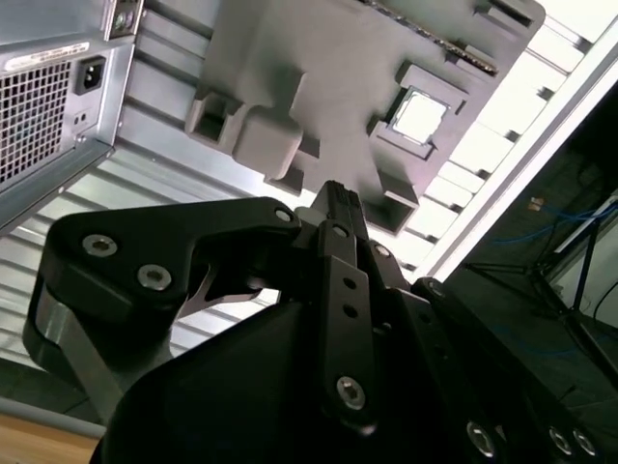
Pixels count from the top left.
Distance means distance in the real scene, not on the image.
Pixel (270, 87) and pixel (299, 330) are 27 cm apart.
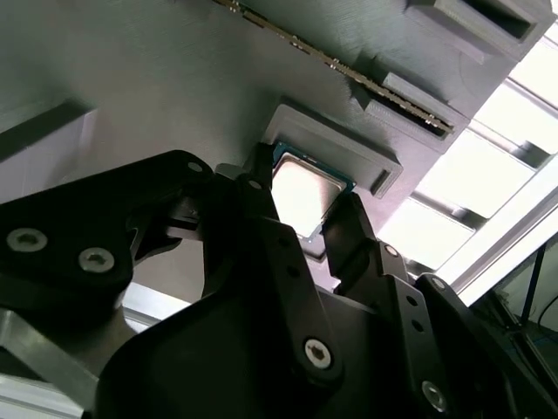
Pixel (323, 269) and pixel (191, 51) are 12 cm apart.
